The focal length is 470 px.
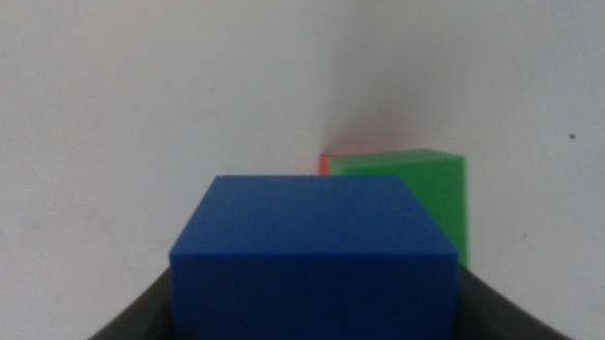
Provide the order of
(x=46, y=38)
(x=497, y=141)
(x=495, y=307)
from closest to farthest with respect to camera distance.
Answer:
(x=495, y=307)
(x=46, y=38)
(x=497, y=141)

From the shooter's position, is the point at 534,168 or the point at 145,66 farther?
the point at 534,168

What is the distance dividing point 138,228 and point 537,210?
0.248 m

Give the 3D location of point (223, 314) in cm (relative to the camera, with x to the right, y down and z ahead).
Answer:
(-1.6, 2.9, 9.7)

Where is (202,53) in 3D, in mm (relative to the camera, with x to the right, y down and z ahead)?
(-59, -69, 278)

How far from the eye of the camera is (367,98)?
288 mm

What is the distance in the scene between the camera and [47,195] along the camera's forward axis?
0.913 feet

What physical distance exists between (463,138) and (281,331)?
228 millimetres

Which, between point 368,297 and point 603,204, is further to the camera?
point 603,204

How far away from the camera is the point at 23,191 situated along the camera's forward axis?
277mm

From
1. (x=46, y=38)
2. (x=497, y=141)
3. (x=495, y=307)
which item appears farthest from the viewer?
(x=497, y=141)

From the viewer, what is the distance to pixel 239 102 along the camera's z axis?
282mm

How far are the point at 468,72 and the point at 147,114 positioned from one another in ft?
0.643

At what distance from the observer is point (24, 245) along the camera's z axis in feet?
0.919

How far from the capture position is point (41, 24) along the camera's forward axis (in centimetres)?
26.9

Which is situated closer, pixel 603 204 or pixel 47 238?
pixel 47 238

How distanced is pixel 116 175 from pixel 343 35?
6.27 inches

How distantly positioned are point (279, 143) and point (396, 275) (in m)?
0.191

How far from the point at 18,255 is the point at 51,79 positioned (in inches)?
4.16

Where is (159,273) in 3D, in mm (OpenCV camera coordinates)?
(-87, 63, 288)

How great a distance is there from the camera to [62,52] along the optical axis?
0.271m

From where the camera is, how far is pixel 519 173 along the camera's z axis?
0.299 metres

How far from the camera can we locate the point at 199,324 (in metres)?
0.096
